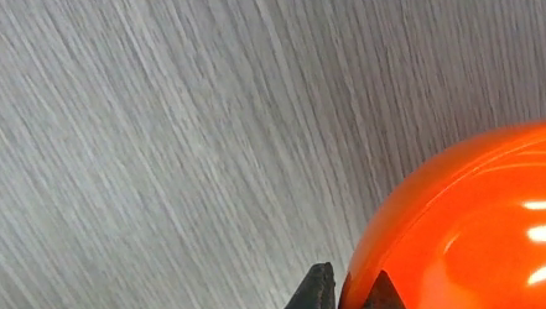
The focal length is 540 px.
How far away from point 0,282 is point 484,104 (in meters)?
0.185

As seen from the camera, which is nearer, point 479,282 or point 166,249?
point 479,282

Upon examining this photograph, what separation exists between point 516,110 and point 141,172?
13.0cm

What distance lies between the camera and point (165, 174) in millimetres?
191

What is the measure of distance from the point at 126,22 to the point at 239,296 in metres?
0.102

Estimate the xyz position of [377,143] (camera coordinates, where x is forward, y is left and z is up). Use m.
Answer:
(0.182, -0.036, 0.004)

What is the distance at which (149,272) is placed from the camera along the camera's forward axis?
0.665 feet

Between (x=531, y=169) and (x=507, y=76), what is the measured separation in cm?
4.8

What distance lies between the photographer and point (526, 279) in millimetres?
149

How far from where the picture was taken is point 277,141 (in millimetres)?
185

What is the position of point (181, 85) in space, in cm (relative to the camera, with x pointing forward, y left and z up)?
(18.1, 2.8, 2.2)

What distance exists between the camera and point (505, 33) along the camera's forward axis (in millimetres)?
169

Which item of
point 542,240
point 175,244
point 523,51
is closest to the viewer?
point 542,240

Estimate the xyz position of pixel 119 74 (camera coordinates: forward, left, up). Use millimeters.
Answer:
(182, 47, 25)

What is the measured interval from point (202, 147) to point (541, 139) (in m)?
0.113

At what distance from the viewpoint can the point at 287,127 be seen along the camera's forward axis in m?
0.183

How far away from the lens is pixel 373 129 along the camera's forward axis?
181 mm

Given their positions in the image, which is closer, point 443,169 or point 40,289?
point 443,169

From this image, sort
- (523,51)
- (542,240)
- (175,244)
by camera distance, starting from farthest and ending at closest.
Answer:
(175,244)
(523,51)
(542,240)

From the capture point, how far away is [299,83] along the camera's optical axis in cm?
17.8

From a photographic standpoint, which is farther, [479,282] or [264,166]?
[264,166]

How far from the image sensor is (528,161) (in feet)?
0.442

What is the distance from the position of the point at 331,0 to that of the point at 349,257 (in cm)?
9.0
